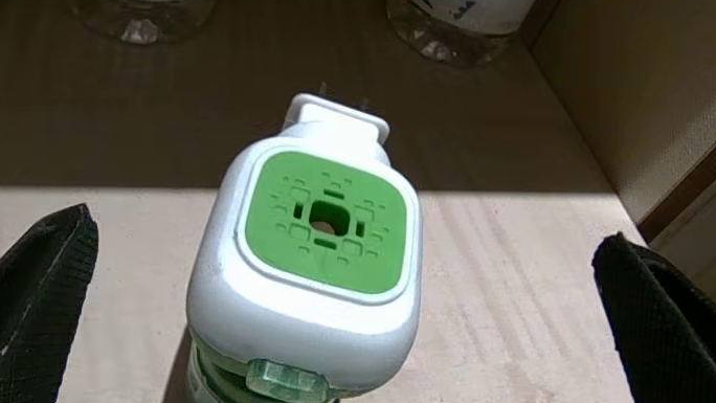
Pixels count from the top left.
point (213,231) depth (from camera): 14.9 centimeters
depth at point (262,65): 31.9 centimeters
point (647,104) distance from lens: 31.7 centimeters
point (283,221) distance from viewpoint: 15.1 centimeters
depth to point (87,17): 29.8 centimeters
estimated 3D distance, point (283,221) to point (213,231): 1.6 centimeters
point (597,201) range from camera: 32.3 centimeters
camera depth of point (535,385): 24.4 centimeters
